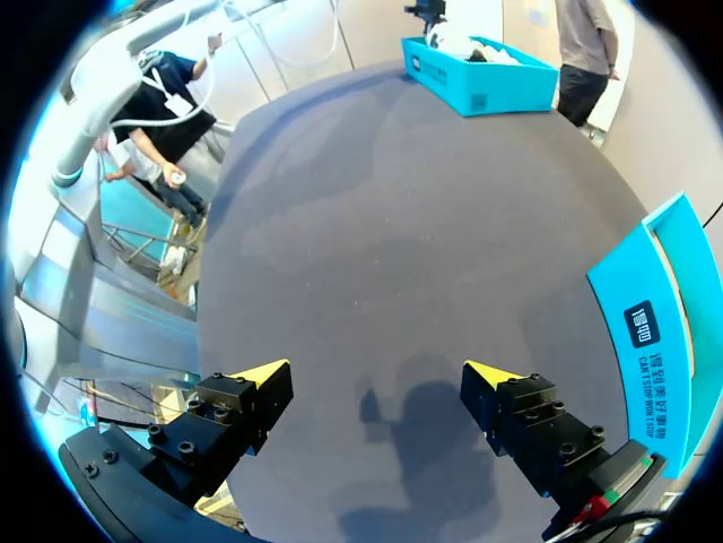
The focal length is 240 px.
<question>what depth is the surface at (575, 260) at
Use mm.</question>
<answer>262 millimetres.</answer>
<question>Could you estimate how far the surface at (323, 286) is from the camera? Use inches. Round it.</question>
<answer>13 inches.</answer>
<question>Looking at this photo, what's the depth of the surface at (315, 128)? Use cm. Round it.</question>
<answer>50 centimetres.</answer>
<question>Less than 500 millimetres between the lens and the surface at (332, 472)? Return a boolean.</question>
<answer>True</answer>
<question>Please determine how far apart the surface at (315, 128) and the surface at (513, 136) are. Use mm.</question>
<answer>465 millimetres.</answer>
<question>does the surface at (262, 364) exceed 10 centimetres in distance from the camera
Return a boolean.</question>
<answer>True</answer>
